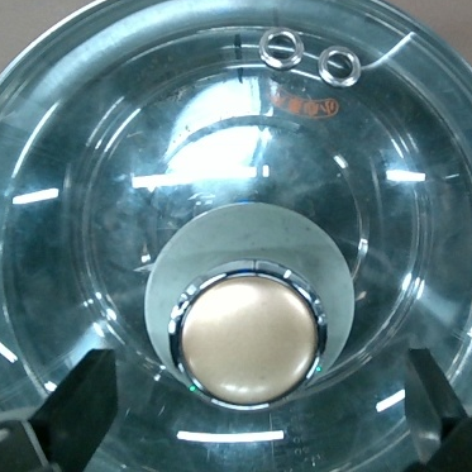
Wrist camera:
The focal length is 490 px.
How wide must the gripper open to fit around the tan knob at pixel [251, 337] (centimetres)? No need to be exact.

about 4 cm

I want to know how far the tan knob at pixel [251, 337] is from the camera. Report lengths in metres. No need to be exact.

about 0.14 m

